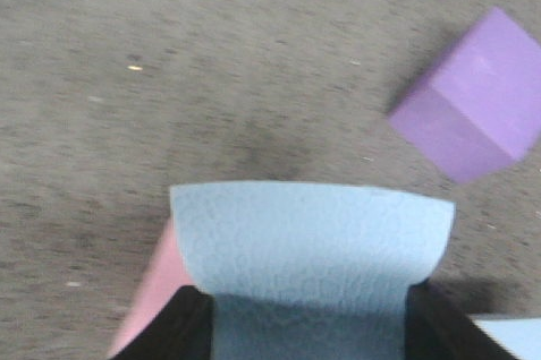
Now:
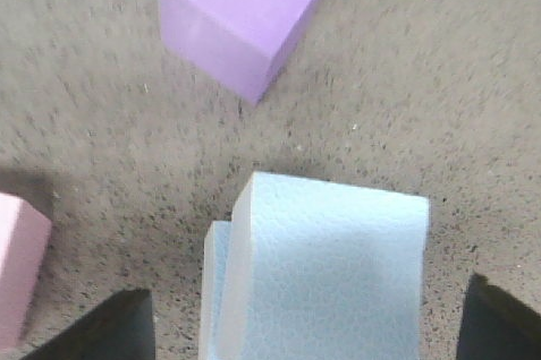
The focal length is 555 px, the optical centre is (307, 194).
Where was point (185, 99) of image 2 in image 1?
[401, 173]
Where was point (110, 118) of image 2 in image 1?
[340, 184]
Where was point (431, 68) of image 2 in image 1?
out of view
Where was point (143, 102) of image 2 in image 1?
[367, 173]
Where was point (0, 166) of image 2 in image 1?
hidden
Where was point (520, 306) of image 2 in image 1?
on the gripper
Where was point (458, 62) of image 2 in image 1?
out of view
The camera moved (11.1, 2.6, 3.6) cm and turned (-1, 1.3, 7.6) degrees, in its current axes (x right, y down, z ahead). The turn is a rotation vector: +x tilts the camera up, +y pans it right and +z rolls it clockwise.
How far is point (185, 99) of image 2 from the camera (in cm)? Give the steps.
Same point in image 1: (401, 173)
Lens distortion: small
With the camera's turn undone = (401, 173) rotated by (1, -1.3, -7.6) degrees = (384, 152)
Shift in x = 384 - 185 = 199 px
Pixels from centre = 384 - 307 = 77 px
Depth = (focal length * move right - pixels from centre * move ahead) / shift = (555 * 11.1 - 77 * 3.6) / 199 = (6160.5 - 277.2) / 199 = 5883.3 / 199 = 29.6 cm
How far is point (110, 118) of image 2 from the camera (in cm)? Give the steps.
Same point in image 1: (340, 184)
Lens distortion: small
With the camera's turn undone = (340, 184) rotated by (1, -1.3, -7.6) degrees = (325, 171)
Shift in x = 325 - 110 = 215 px
Pixels from centre = 325 - 307 = 18 px
Depth = (focal length * move right - pixels from centre * move ahead) / shift = (555 * 11.1 - 18 * 3.6) / 215 = (6160.5 - 64.8) / 215 = 6095.7 / 215 = 28.4 cm
